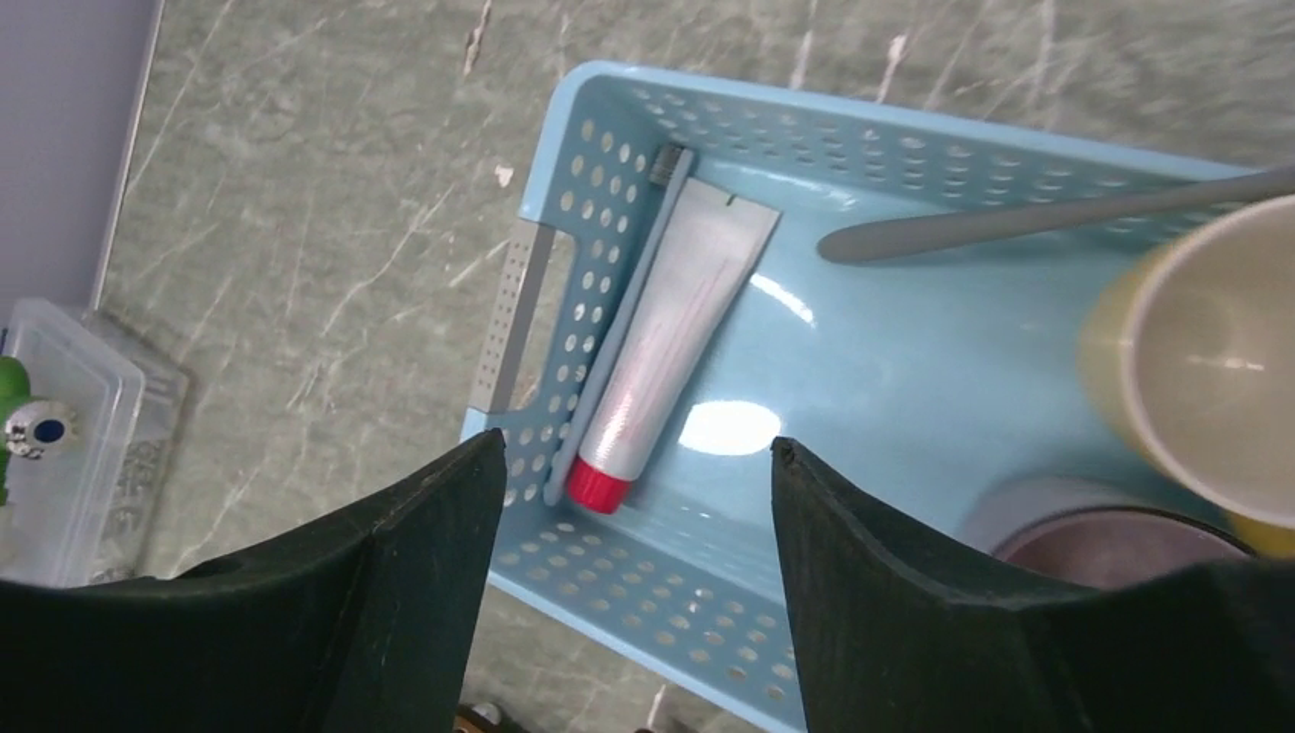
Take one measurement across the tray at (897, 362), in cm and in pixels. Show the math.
Actual size ~ 26.8 cm
Edge pixels: (481, 358), (1155, 474)
Size in the image = sqrt((1155 - 481)**2 + (474 - 358)**2) = 684 px
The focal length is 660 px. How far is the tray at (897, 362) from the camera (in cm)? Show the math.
Depth = focal length * actual size / size in the image = 660 * 26.8 / 684 = 25.9 cm
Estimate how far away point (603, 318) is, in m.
0.324
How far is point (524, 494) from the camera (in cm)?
30.9
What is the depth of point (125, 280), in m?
0.488
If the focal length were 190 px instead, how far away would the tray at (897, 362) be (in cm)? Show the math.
Depth = focal length * actual size / size in the image = 190 * 26.8 / 684 = 7.4 cm
